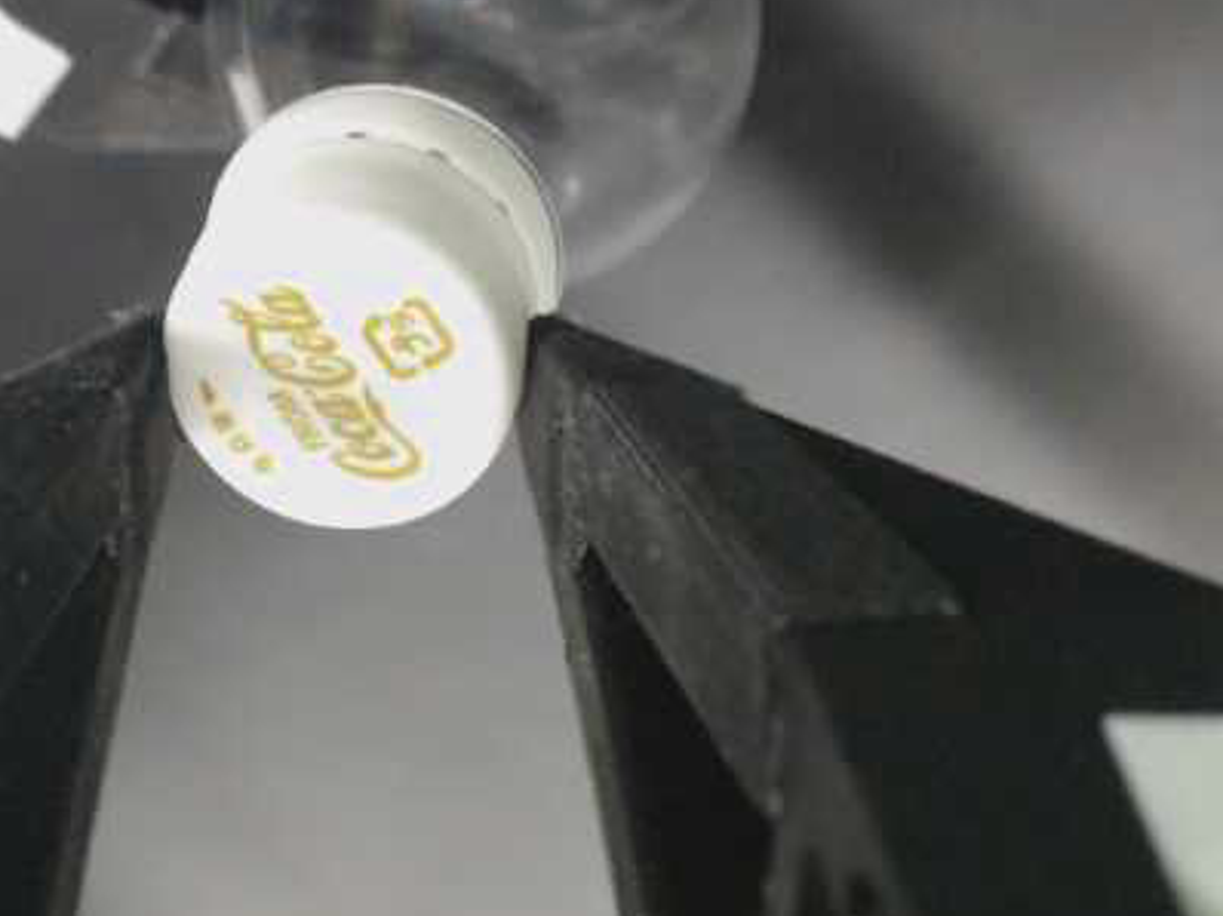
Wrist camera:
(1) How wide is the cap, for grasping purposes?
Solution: 27 millimeters
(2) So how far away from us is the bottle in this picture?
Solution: 222 millimeters
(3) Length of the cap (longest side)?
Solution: 39 millimeters
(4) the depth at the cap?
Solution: 156 millimeters
